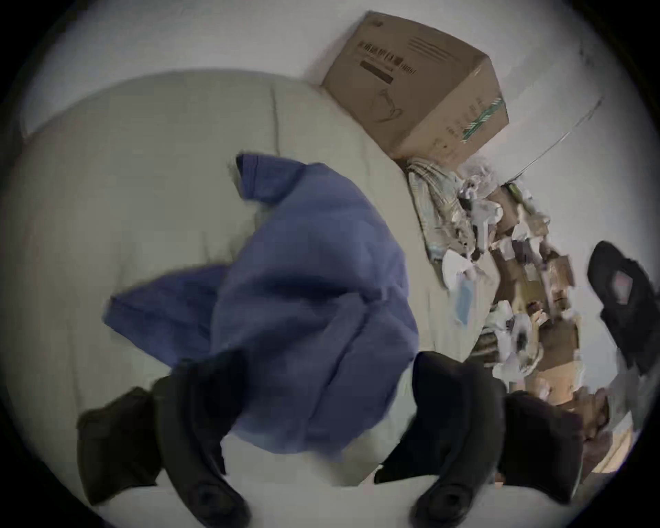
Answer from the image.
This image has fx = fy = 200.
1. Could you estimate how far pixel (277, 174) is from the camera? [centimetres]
23.1 cm
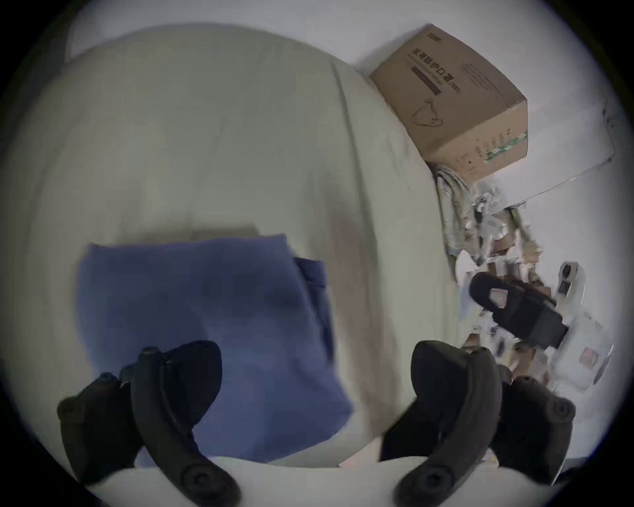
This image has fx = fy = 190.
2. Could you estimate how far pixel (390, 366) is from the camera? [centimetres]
22.2 cm
